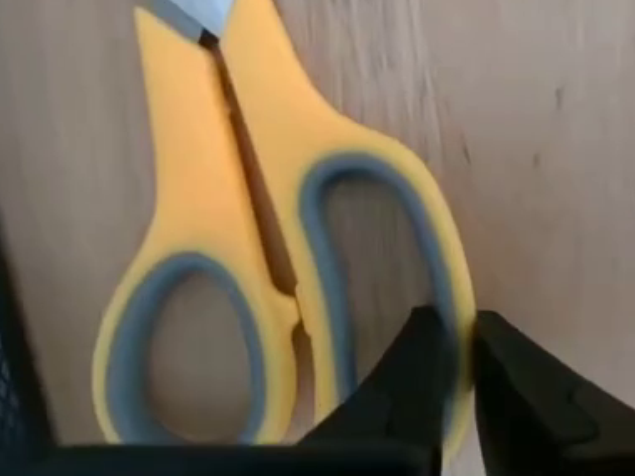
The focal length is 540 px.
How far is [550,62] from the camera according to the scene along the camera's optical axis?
9.5cm

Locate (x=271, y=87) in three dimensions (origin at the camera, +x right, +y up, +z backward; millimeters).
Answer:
(-8, 27, -99)

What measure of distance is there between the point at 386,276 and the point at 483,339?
25 millimetres

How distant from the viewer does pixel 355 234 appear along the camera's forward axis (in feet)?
0.34

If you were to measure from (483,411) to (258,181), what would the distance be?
5.8 cm

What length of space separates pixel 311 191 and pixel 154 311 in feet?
0.13

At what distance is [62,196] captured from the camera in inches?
4.29

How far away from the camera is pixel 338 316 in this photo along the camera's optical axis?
10.3 centimetres

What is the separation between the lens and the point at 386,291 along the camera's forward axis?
0.10m

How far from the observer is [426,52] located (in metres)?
0.10

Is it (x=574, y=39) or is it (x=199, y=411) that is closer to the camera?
(x=574, y=39)

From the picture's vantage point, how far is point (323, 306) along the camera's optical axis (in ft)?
0.33

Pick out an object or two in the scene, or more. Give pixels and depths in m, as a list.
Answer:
- yellow-handled scissors (231, 187): 0.101 m

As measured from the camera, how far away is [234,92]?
103 mm

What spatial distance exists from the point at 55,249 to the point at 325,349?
55 mm

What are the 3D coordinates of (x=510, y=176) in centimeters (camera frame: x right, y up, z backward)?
(3.7, 1.2, -9.9)
